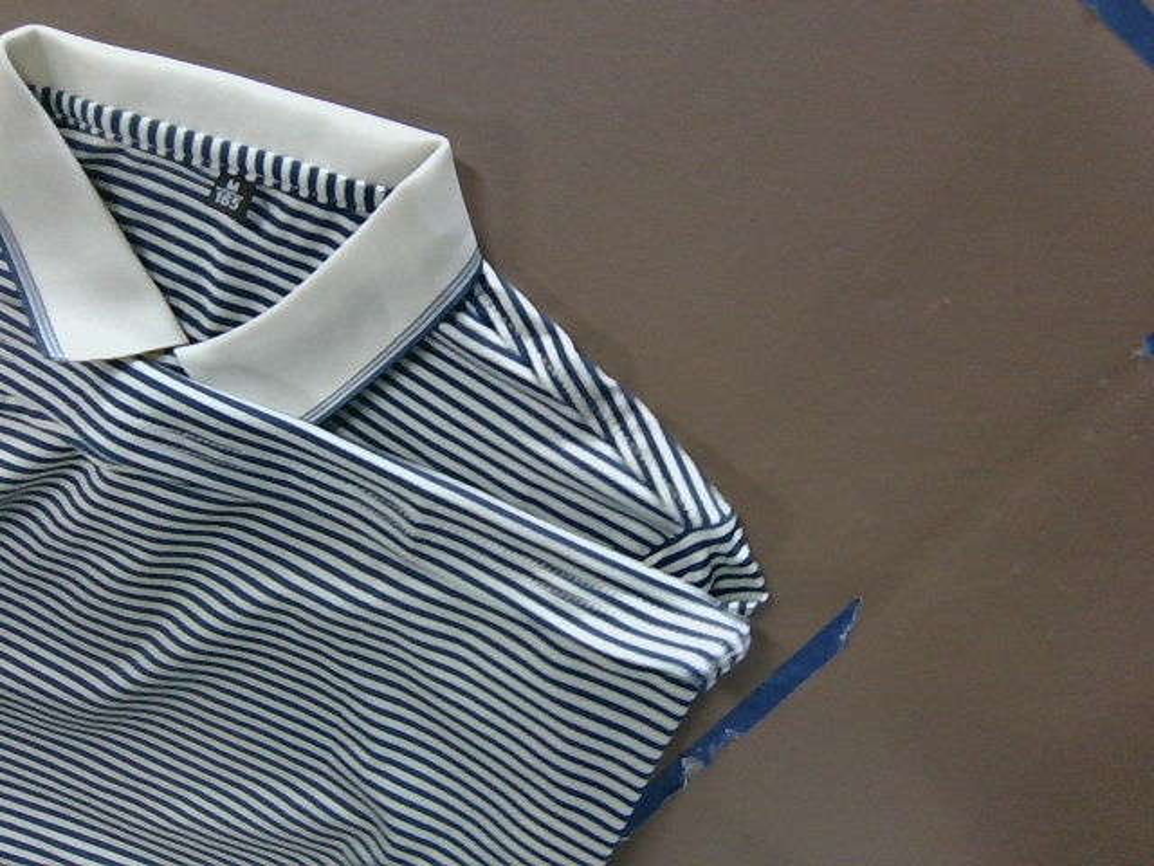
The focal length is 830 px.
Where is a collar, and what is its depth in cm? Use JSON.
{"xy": [302, 356], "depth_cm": 27.8}
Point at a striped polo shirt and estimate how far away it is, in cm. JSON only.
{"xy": [370, 585], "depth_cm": 29.8}
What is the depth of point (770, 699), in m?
0.30
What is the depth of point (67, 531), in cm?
30.9
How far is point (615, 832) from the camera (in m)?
0.30
